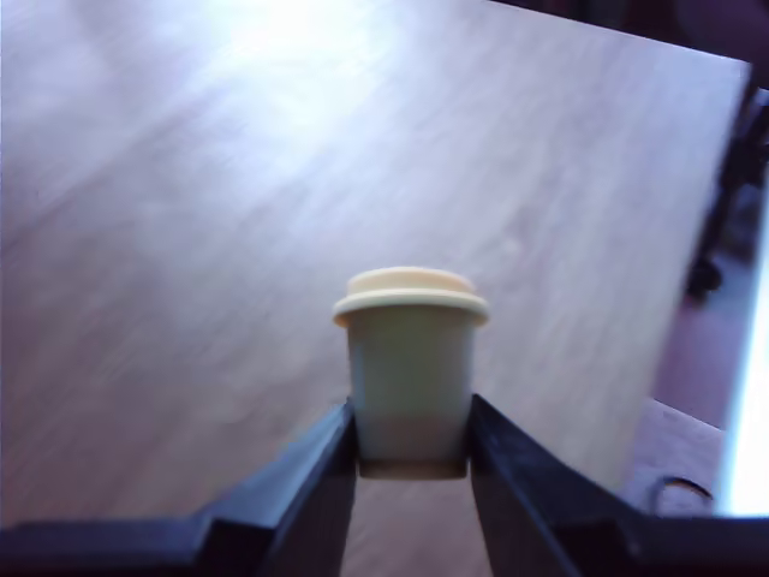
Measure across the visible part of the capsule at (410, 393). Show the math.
Real size ≈ 4.4 cm
Edge pixels: (410, 267), (410, 479)
Size in pixels = 479 - 267 = 212 px
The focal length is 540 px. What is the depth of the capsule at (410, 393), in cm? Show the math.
Distance = focal length · real size / size in pixels = 540 · 4.4 / 212 = 11.2 cm
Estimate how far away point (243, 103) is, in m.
0.39
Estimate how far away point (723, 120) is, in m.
0.38
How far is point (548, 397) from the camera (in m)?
0.24
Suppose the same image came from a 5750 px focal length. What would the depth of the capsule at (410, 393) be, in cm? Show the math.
Distance = focal length · real size / size in pixels = 5750 · 4.4 / 212 = 119.3 cm
